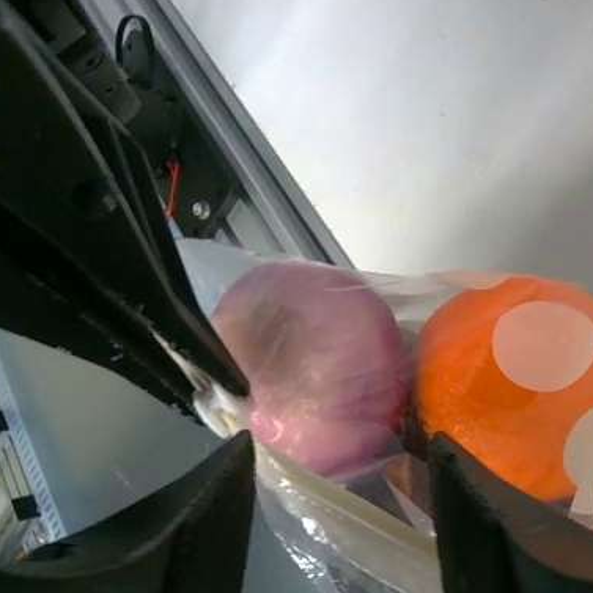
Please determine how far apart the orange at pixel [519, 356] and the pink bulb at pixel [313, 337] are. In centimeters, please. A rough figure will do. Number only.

6

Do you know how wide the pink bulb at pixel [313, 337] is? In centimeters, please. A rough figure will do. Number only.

5

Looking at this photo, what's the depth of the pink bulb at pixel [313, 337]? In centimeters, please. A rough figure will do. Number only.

19

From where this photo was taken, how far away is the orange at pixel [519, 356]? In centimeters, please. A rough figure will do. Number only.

17

